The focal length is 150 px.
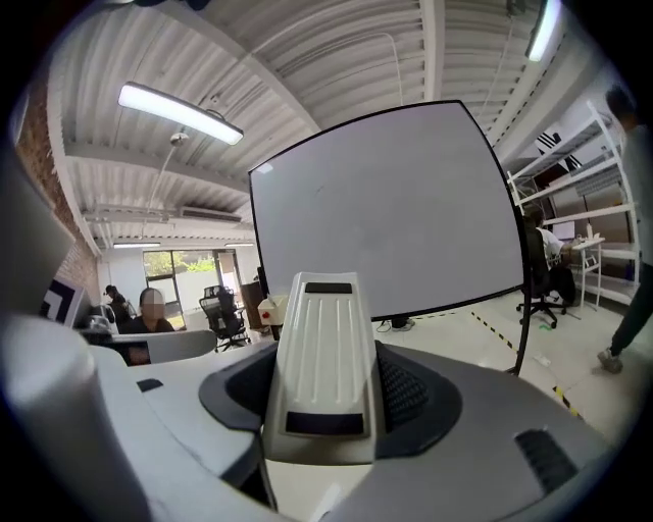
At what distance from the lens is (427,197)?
49.4 centimetres

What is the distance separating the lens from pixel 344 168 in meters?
0.59

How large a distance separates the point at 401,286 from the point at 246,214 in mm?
3406

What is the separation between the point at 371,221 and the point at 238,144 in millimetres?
2161

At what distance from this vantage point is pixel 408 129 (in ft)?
1.60

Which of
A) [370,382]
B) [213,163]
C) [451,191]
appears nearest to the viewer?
[370,382]

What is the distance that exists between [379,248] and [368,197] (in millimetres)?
204

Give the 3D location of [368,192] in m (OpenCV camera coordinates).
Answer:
(0.158, -0.276, 0.564)

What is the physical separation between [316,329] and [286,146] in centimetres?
251.7

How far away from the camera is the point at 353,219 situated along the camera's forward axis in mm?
589

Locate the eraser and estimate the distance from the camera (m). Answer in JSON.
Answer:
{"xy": [324, 357], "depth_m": 0.081}

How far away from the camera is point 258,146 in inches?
67.02

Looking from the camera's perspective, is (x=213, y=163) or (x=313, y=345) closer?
(x=313, y=345)

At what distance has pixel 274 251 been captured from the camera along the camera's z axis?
0.72m

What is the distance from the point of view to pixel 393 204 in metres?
0.54

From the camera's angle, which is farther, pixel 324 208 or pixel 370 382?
pixel 324 208

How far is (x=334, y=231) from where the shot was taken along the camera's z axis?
24.34 inches

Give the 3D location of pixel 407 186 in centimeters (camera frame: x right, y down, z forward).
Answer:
(30.0, -29.1, 51.4)
